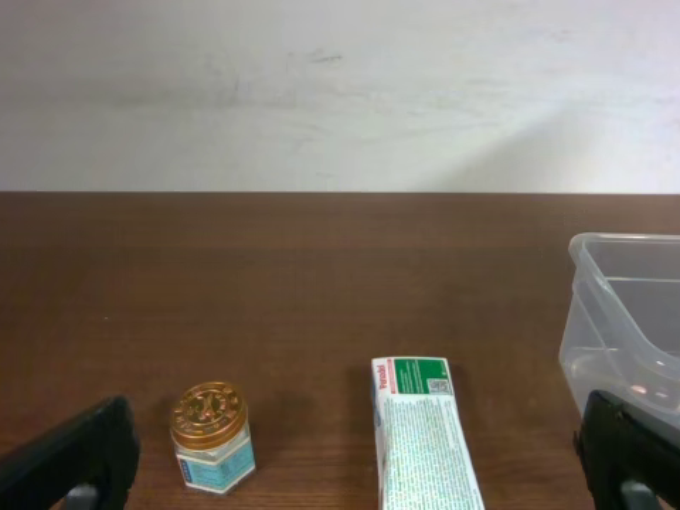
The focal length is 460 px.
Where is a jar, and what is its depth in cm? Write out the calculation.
Position in the image: (208, 422)
Edges: (175, 443), (249, 433)
Size in pixels = √((249 - 175)² + (443 - 433)²) = 75 px
True size ≈ 3.8 cm
Distance from the camera = focal length · true size / size in pixels = 460 · 3.8 / 75 = 23.3 cm
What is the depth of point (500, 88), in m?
0.564
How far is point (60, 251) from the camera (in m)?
0.494
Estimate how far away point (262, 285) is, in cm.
43.9
